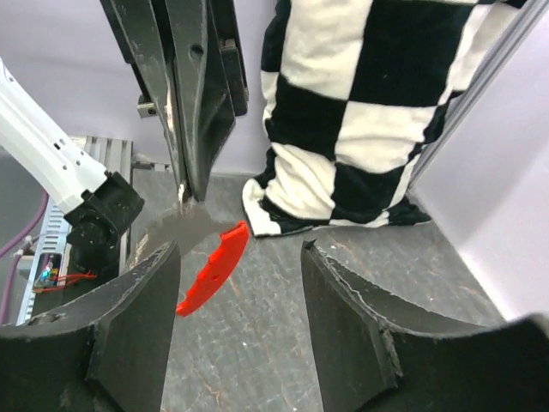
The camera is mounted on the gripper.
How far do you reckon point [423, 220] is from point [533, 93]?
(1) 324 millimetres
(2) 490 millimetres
(1)
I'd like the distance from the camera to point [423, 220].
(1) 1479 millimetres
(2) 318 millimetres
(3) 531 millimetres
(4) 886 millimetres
(4)
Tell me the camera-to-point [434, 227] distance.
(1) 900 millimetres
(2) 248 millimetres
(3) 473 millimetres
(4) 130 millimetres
(1)
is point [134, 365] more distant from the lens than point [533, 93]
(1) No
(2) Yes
(1)
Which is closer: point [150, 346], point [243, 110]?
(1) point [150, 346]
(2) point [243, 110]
(1)
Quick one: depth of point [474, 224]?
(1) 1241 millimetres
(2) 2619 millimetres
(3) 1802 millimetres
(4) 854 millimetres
(4)
